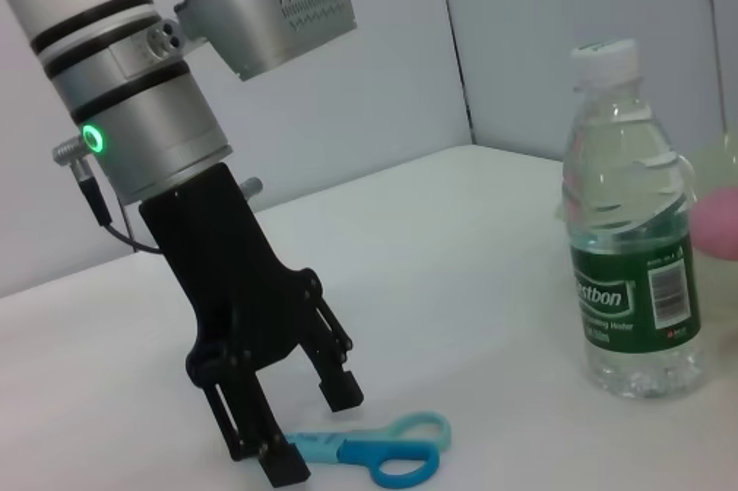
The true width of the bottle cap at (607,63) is 1 inch.
